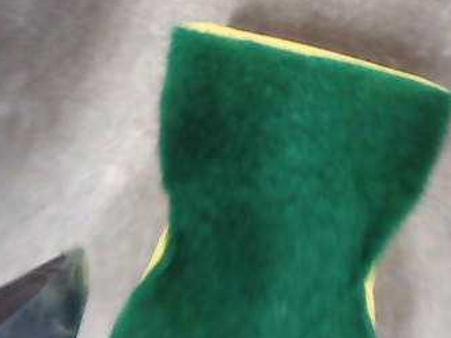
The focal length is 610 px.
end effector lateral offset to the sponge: right: 0.2 inches
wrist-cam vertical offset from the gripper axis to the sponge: up: 0.8 inches
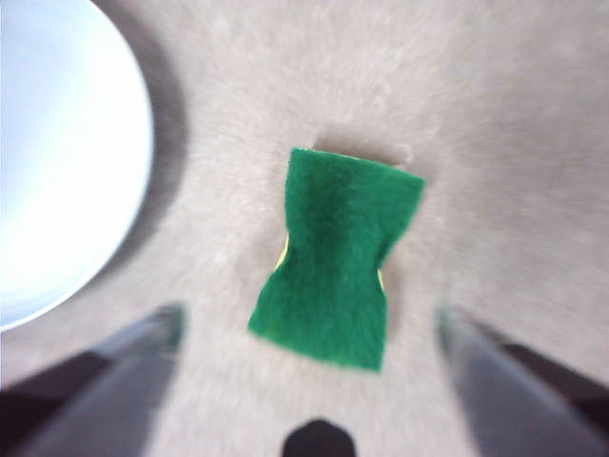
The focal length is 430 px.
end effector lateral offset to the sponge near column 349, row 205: right: 0.7 inches
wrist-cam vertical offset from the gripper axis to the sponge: up: 0.3 inches
